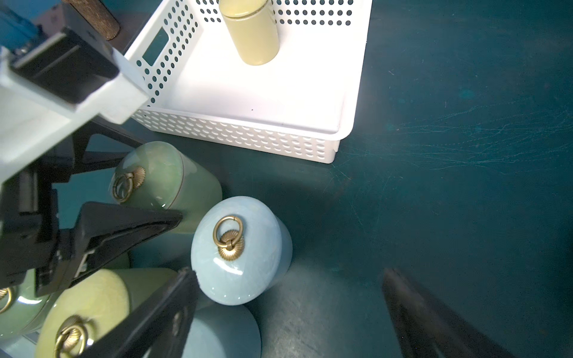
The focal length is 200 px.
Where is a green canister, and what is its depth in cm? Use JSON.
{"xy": [167, 177], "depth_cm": 19.2}
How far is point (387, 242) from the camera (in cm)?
23.6
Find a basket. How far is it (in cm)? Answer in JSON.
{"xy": [236, 136], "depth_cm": 27.3}
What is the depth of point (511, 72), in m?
0.29
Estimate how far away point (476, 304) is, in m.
0.20
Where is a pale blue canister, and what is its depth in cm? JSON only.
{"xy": [242, 251], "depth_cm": 16.4}
